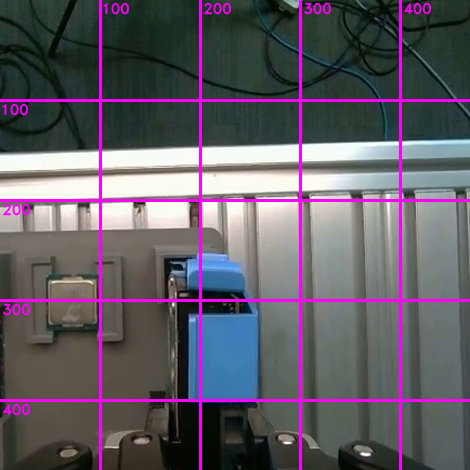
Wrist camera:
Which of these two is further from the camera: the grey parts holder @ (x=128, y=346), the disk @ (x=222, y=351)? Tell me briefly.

The grey parts holder, by depth.

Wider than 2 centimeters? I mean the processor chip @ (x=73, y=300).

Yep.

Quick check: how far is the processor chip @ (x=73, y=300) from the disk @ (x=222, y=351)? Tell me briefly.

Around 18.9 centimeters.

